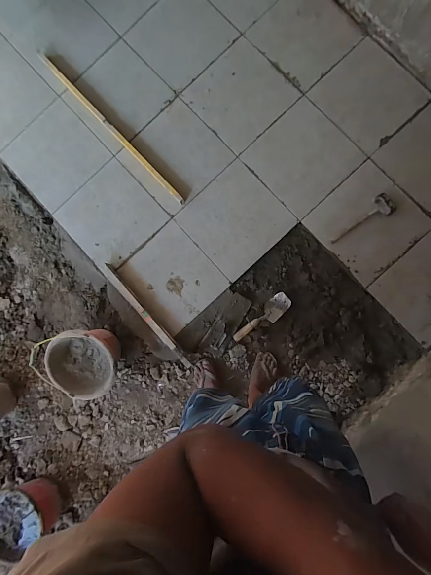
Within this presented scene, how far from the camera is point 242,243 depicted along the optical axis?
134.8cm

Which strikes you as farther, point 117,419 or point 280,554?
point 117,419

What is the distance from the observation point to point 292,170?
4.206ft

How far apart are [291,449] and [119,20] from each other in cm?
190.7

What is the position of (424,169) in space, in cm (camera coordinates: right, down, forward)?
(90.6, -50.9, 131.0)

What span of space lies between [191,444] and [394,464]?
3.089ft

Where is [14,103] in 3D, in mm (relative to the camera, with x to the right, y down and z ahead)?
(-991, -906, 1489)

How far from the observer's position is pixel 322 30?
1365mm

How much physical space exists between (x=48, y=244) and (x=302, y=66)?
143.3cm

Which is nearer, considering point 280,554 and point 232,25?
point 280,554

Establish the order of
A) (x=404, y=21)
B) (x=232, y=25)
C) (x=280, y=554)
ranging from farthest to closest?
(x=232, y=25)
(x=404, y=21)
(x=280, y=554)

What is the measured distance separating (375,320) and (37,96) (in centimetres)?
188.8

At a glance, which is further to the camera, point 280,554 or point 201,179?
point 201,179

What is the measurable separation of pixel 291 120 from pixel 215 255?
2.210ft

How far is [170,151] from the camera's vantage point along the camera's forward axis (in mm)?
1395

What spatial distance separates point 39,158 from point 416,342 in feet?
6.172

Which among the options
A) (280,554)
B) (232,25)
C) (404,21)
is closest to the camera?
(280,554)

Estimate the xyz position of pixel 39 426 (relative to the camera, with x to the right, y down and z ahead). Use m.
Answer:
(-0.840, 0.663, 1.447)

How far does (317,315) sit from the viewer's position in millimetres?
1321

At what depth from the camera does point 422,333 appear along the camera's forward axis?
49.85 inches

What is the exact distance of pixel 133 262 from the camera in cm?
136.6

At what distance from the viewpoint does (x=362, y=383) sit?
1.283 metres

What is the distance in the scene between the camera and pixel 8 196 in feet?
4.855
